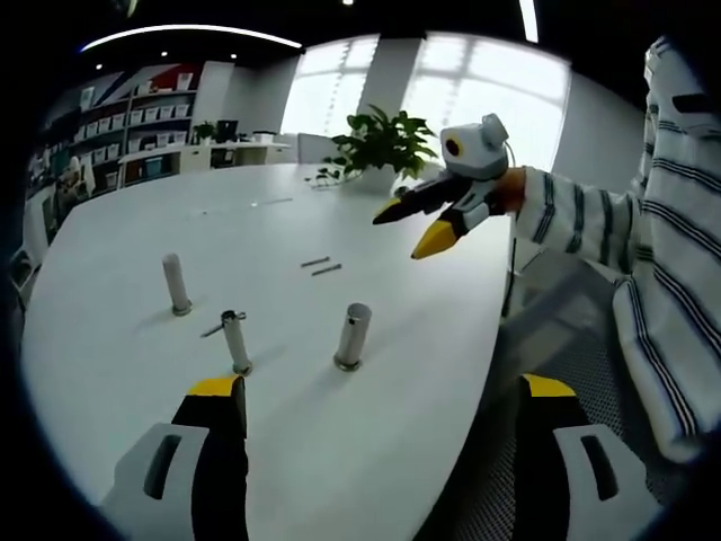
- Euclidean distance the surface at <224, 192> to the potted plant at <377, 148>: 55.7 centimetres
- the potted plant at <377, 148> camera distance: 80.0 centimetres
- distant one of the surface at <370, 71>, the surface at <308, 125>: The surface at <308, 125>
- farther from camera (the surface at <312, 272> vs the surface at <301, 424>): The surface at <312, 272>
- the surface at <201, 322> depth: 19.5 centimetres
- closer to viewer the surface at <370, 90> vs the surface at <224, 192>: The surface at <224, 192>
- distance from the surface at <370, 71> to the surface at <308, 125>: 134.2 centimetres
